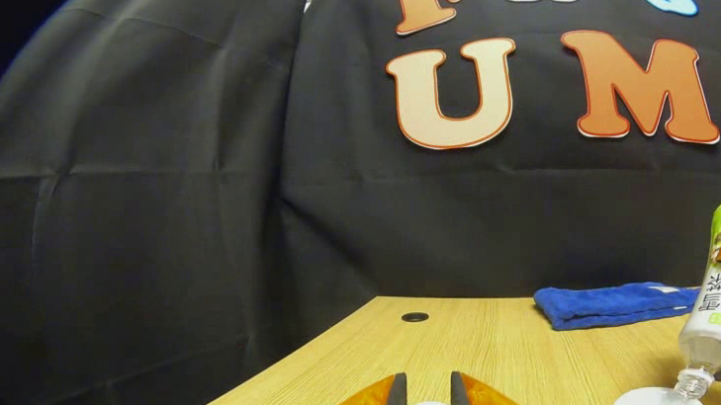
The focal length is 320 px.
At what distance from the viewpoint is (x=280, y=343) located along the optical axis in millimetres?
720

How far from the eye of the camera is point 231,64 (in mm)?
708

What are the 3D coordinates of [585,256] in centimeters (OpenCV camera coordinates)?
(53.0, 13.3, 61.5)

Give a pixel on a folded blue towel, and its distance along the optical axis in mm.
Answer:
(612, 304), 465 mm

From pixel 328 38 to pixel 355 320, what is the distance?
0.953m

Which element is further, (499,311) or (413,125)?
(413,125)

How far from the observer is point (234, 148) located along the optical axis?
71.1 cm

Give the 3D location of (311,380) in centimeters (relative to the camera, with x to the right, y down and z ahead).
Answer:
(-8.4, 27.4, 38.2)

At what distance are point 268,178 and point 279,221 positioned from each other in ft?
0.455

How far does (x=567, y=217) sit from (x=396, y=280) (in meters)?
0.488

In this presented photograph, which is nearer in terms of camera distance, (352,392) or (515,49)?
(352,392)

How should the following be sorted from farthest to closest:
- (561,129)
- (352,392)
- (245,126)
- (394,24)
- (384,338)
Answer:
1. (394,24)
2. (245,126)
3. (561,129)
4. (384,338)
5. (352,392)

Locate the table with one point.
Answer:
(505,350)

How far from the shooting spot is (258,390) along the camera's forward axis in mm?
349

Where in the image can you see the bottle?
[719, 309]

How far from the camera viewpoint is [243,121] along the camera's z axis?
2.424 ft

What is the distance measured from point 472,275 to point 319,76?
0.783m

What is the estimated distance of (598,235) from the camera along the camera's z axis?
597mm

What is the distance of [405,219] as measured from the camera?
2.706ft

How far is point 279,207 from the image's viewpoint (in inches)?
34.12
